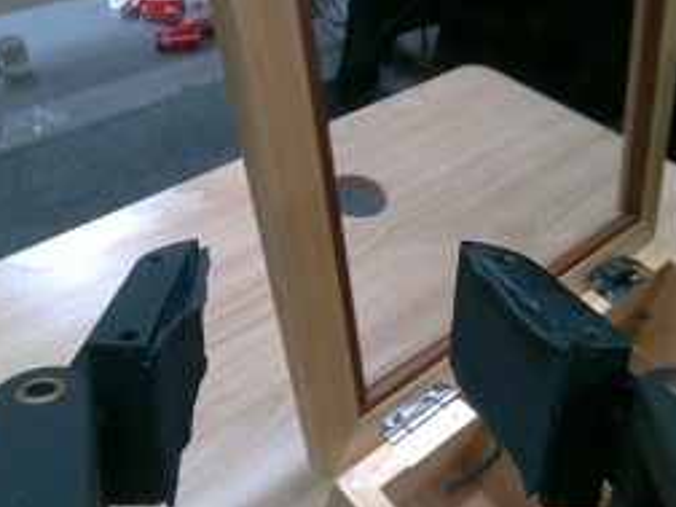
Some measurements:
1. What's the range from the camera to the surface at (580, 272)?
A: 0.29 metres B: 1.16 metres C: 2.33 metres D: 0.58 metres
A: 0.29 metres
2. Is the surface at (229, 46) nearer to the camera than the surface at (307, 465), or the other way round?
A: the surface at (307, 465) B: the surface at (229, 46)
B: the surface at (229, 46)
3. Would you say the surface at (583, 333) lies more than 0.05 metres from where the camera is?
A: No B: Yes
B: Yes
